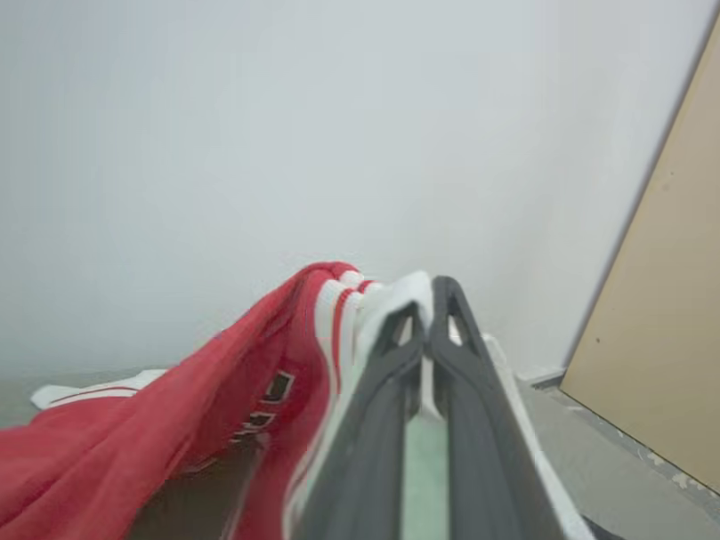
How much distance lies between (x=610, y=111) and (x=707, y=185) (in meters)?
0.385

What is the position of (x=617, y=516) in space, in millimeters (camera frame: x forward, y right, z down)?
(413, 272, 264)

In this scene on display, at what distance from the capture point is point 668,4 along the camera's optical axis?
95.2 centimetres

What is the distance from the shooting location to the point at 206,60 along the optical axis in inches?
20.12

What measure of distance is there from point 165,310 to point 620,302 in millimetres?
1224

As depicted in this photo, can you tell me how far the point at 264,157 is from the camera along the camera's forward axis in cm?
58.6

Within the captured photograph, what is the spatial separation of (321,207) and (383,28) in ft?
0.875

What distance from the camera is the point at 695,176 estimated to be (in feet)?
3.521

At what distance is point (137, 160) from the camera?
0.512 m

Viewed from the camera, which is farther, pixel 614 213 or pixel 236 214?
pixel 614 213

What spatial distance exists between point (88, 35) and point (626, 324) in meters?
1.376

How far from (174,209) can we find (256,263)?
130 millimetres

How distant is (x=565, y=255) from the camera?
1097mm

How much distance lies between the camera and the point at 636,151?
1.122m

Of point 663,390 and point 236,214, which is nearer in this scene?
point 236,214

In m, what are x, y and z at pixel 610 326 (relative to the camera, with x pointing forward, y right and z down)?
(1.242, 0.778, 0.178)

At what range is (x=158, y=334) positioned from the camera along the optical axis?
0.595 m

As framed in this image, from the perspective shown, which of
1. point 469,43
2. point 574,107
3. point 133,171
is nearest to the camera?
point 133,171

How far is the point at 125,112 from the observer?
1.607 feet

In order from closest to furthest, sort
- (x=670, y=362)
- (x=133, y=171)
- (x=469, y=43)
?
(x=133, y=171)
(x=469, y=43)
(x=670, y=362)

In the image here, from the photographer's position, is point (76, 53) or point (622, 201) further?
point (622, 201)

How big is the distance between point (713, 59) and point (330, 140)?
3.766ft

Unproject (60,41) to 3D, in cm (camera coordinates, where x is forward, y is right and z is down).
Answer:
(44.0, -28.4, -21.8)
